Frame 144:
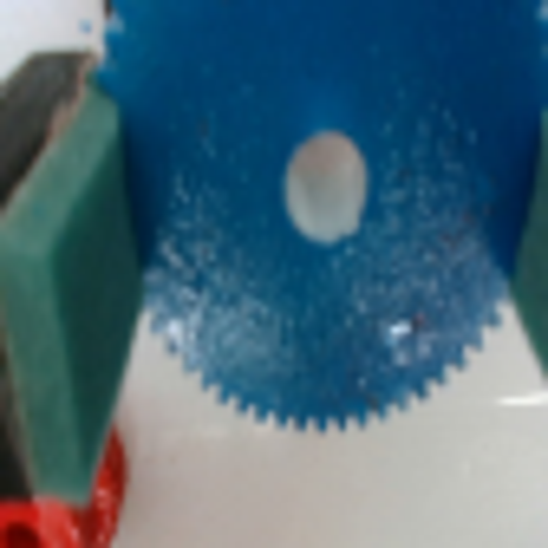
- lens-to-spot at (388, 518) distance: 12.6 inches
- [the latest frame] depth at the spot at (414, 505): 12.4 inches
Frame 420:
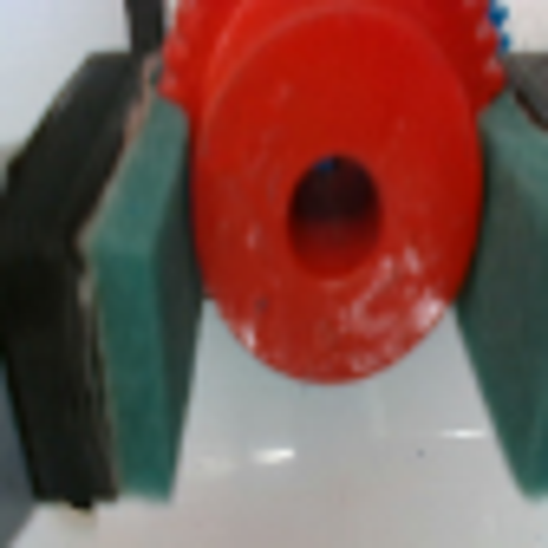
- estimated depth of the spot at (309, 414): 13.5 inches
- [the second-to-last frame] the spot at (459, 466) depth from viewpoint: 12.0 inches
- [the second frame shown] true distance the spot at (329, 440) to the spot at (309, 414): 1.1 inches
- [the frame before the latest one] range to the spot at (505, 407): 11.4 inches
